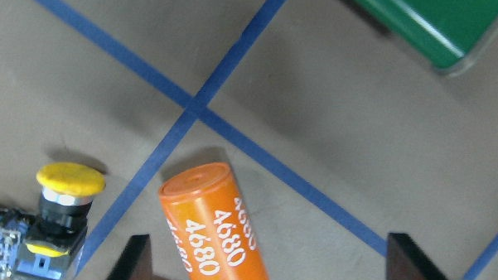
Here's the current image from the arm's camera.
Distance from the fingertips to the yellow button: five inches.
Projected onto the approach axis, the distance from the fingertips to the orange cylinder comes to two inches.
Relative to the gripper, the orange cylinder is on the left.
